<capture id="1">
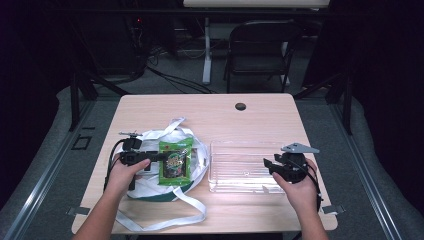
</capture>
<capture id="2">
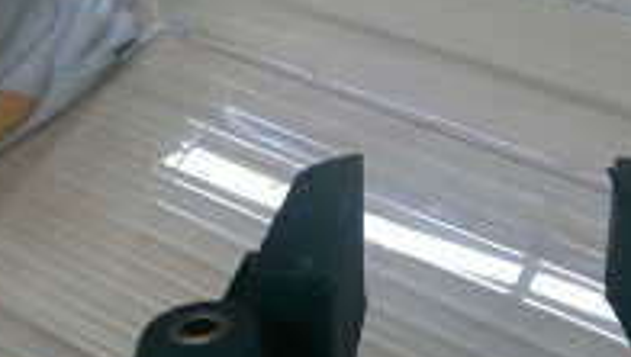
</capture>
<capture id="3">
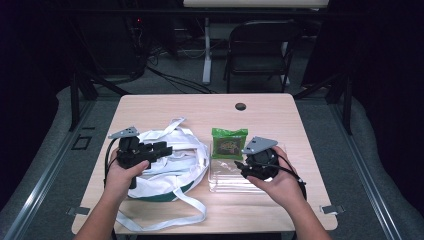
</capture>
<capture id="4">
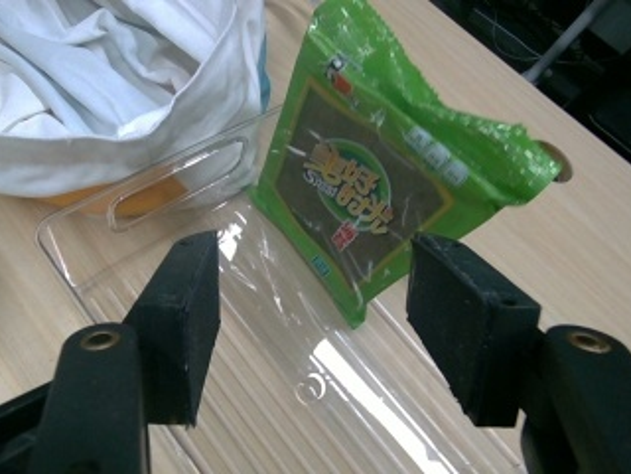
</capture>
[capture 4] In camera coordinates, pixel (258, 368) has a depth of 24.5 cm.
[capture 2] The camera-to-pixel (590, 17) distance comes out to 26.2 cm.
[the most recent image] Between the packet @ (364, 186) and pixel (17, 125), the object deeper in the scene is pixel (17, 125).
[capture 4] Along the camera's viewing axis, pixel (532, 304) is 7.4 cm out.
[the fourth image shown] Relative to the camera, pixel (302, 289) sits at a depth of 27.7 cm.
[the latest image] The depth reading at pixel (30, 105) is 26.0 cm.
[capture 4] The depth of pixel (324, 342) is 26.5 cm.
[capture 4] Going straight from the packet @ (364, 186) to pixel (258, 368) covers 11.9 cm.
